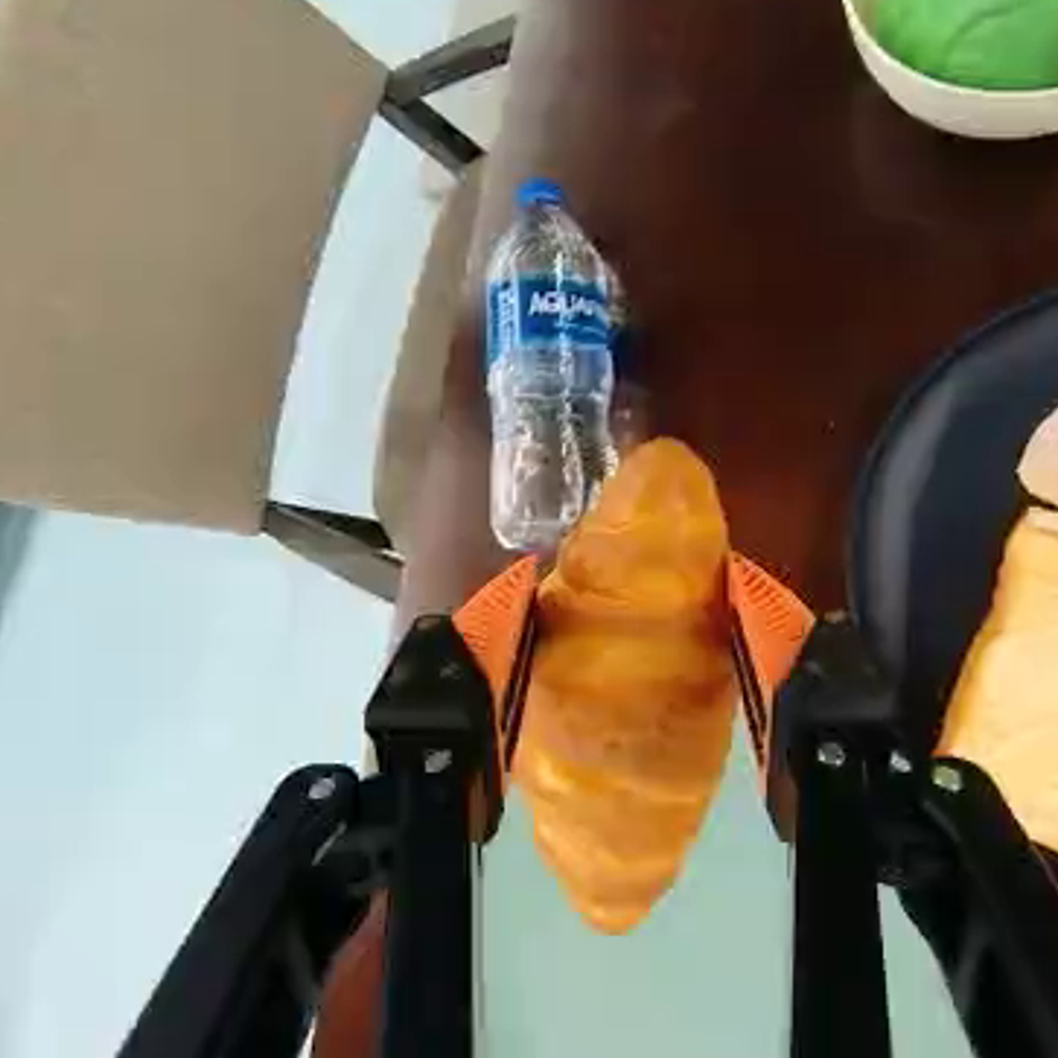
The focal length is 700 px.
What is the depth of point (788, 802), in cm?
12.9
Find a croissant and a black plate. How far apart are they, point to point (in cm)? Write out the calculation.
Croissant: at (625, 730), depth ≈ 15.7 cm
Black plate: at (937, 496), depth ≈ 31.2 cm
Gap across the image ≈ 14.5 cm
Depth gap = 31.2 - 15.7 = 15.5 cm
Straight-line distance = √(gap across the image² + depth gap²) = √(14.5² + 15.5²) = 21.2 cm
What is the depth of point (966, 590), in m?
0.30
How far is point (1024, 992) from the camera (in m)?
0.09
